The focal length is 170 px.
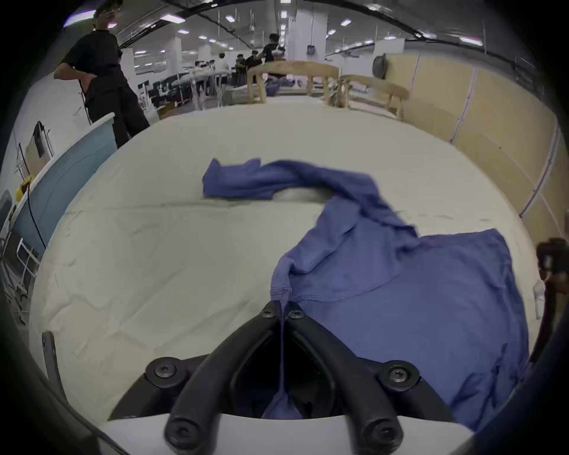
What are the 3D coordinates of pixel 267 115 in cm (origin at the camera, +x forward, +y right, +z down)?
(45.6, -5.3, -35.9)

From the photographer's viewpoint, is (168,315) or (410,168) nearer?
(168,315)

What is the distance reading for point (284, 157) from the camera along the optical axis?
0.265 meters

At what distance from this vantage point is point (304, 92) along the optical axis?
1313 mm

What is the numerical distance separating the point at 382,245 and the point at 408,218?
59 mm

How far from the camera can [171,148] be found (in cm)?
31.2

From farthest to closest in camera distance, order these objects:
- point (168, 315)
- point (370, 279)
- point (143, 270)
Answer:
point (370, 279)
point (143, 270)
point (168, 315)

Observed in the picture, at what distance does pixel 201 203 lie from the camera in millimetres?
194

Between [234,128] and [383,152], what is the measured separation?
0.368m

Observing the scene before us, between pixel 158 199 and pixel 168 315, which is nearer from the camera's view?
pixel 168 315

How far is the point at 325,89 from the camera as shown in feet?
3.043

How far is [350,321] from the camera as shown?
147 millimetres

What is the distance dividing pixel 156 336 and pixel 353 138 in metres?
0.494

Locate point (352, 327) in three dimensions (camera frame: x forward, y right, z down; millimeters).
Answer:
(143, 69, 100)

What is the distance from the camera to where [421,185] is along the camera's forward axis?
245mm

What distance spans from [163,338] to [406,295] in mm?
256

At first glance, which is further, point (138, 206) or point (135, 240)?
point (138, 206)

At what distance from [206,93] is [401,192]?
1773mm

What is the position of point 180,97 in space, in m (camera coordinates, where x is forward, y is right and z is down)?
(3.835, -3.536, -4.433)

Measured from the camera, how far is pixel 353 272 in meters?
0.173

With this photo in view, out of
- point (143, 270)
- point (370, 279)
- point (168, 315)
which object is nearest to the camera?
point (168, 315)

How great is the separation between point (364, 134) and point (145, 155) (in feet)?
1.920

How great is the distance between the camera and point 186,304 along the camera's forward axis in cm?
12.1
